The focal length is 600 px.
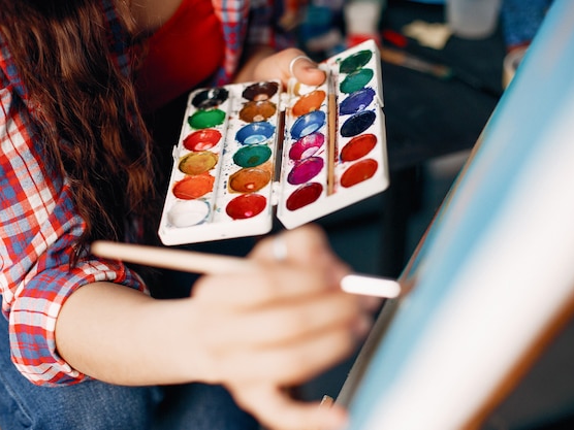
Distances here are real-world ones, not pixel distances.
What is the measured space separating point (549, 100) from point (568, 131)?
21 mm

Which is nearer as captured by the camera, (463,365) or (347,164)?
(463,365)

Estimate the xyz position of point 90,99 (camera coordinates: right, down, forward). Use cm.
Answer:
(-17, -10, 51)

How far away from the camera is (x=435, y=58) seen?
90cm

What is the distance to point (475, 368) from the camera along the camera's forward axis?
220mm

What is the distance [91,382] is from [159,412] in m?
0.09

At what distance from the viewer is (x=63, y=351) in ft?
1.62

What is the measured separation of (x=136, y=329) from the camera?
41 cm

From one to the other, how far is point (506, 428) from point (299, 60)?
0.76 meters

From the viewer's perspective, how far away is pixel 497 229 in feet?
0.71

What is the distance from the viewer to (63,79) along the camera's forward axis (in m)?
0.49

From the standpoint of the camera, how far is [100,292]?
0.48 m

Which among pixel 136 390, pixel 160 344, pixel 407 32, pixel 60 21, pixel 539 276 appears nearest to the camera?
pixel 539 276

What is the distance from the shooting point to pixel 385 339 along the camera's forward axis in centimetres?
30

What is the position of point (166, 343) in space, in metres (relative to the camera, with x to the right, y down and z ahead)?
(-0.07, 0.08, 0.37)

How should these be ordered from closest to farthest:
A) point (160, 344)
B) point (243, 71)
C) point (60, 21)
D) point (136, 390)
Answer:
1. point (160, 344)
2. point (60, 21)
3. point (136, 390)
4. point (243, 71)

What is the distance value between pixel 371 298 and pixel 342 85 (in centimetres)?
30

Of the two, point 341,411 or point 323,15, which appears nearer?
point 341,411

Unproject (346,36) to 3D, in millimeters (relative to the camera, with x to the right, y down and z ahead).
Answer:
(100, -302, 1010)

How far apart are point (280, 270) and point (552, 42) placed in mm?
167

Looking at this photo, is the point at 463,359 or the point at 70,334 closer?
the point at 463,359

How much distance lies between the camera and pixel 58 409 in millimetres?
576

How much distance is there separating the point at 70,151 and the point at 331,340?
0.31 m
